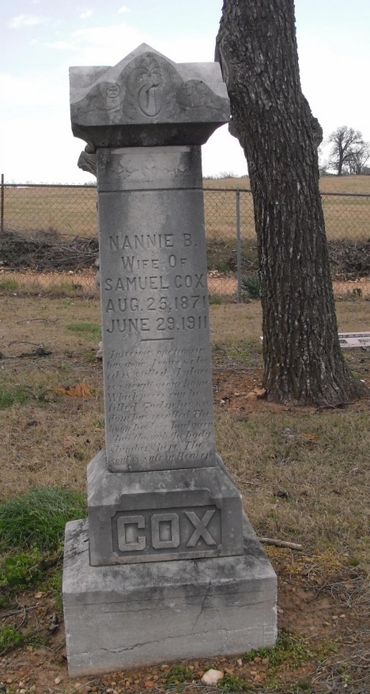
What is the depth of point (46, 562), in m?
3.459
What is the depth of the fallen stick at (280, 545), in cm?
360.6
